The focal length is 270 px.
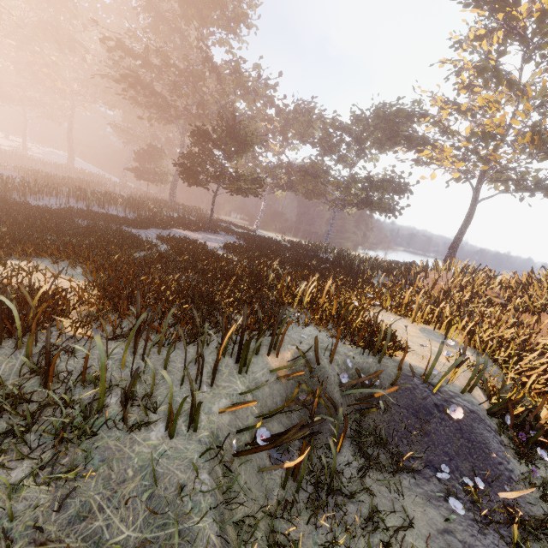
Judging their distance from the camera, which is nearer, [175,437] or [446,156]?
[175,437]

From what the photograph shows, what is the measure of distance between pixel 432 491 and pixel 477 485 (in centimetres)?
95

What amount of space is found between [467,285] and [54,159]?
7997 cm

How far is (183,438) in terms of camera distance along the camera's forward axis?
3.41 metres

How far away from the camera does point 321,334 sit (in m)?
7.59

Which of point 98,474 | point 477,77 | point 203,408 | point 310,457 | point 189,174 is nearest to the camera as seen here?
point 98,474

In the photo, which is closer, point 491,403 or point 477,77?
point 491,403

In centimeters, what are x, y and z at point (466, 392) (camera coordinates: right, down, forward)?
(459, 283, 655)

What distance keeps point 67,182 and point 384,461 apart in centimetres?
4066

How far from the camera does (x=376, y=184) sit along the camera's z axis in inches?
1374

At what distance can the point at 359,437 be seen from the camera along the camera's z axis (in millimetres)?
5016

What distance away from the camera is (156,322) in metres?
6.09

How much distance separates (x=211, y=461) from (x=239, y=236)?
20.6m

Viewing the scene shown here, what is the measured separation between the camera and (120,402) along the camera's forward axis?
12.1ft

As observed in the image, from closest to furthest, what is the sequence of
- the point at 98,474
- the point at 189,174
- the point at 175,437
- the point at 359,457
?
the point at 98,474
the point at 175,437
the point at 359,457
the point at 189,174

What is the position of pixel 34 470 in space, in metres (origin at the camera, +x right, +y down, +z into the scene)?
(-2.19, 1.80, 2.51)

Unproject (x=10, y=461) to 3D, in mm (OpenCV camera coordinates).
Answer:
(-2592, 1850, 2697)

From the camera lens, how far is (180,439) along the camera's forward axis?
3383 mm

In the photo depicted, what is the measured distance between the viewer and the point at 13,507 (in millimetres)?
2342

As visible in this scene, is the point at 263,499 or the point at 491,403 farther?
the point at 491,403

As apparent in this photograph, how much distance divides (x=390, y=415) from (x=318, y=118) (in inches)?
1746

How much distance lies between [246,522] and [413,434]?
387cm

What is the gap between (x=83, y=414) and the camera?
10.3 feet
